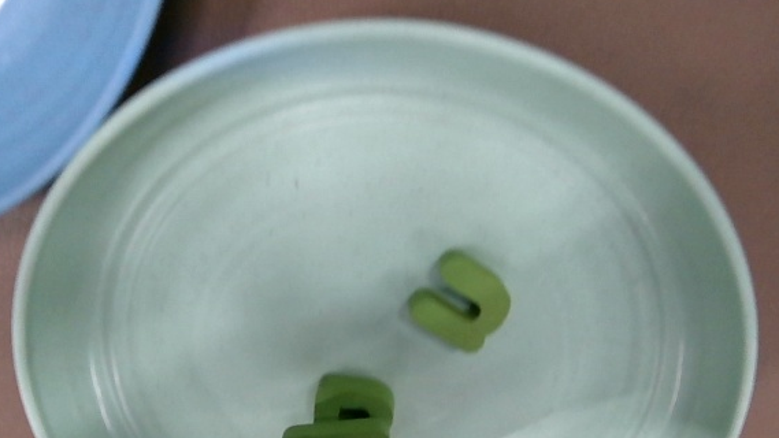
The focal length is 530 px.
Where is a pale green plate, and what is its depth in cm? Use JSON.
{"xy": [184, 204], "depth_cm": 14.1}
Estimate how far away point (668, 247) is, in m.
0.13
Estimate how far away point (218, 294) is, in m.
0.16
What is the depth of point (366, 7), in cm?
12.9
